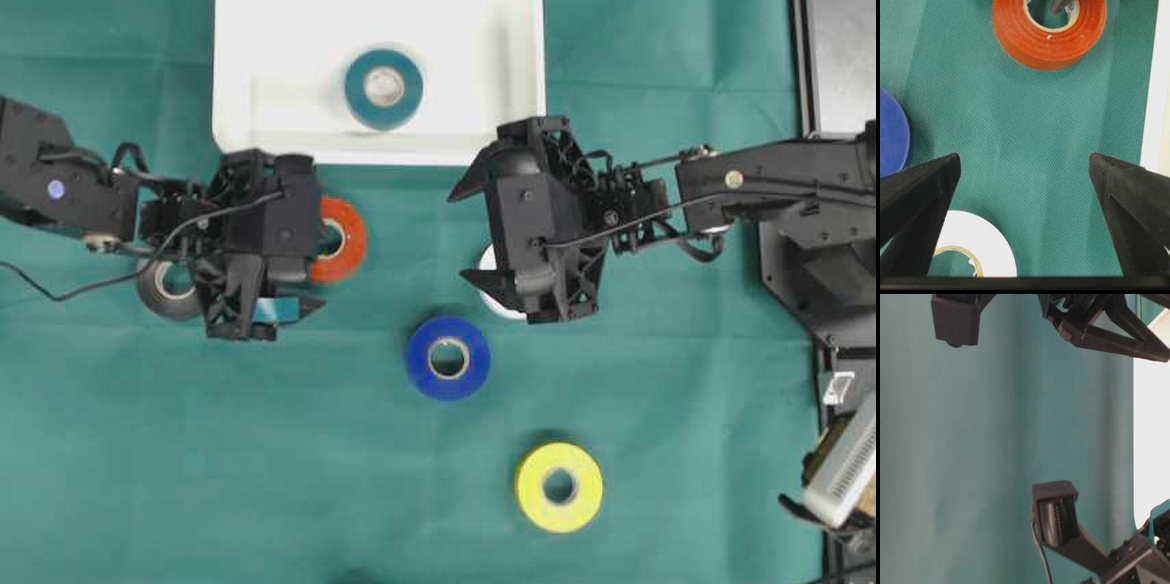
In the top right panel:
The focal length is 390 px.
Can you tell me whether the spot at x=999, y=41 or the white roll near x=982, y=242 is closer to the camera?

white roll near x=982, y=242

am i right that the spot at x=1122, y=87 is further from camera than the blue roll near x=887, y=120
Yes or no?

yes

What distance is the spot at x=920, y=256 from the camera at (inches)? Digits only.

4.7

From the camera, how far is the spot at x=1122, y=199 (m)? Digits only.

0.118

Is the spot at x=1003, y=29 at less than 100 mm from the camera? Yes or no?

no

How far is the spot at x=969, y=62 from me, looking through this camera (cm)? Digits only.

25.9

